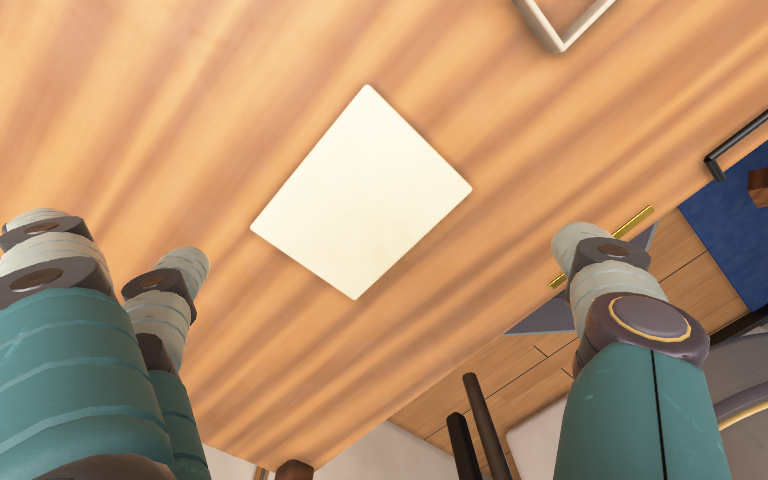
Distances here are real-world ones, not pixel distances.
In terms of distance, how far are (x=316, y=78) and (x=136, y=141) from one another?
171 millimetres

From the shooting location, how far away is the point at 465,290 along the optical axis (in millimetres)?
388

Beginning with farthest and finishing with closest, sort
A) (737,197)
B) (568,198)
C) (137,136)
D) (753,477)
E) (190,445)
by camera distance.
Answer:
(737,197) > (753,477) > (568,198) > (137,136) > (190,445)

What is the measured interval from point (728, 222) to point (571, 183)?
1510mm

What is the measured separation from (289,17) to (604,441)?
312 mm

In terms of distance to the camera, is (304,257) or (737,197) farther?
(737,197)

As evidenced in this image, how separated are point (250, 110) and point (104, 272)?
0.213 meters

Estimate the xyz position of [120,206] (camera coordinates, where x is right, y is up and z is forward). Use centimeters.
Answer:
(-25.6, 3.2, 32.3)

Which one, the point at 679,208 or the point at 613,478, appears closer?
the point at 613,478

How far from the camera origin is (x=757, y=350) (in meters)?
0.465

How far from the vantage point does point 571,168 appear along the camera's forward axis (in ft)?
1.070

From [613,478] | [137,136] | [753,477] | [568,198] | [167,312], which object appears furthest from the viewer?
[753,477]

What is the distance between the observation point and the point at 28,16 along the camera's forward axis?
0.825ft

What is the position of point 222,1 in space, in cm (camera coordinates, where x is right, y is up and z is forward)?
(-12.3, 18.1, 25.3)

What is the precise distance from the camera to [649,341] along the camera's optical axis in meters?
0.108

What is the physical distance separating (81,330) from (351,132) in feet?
0.817

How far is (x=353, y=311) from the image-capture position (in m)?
0.395

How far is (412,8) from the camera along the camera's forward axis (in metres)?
0.260

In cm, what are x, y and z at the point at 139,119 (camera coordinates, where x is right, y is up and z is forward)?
(-21.2, 10.4, 28.8)

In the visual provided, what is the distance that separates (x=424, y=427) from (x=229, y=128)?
194.0 centimetres

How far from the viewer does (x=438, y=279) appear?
0.380 meters

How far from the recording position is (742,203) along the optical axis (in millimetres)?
1265
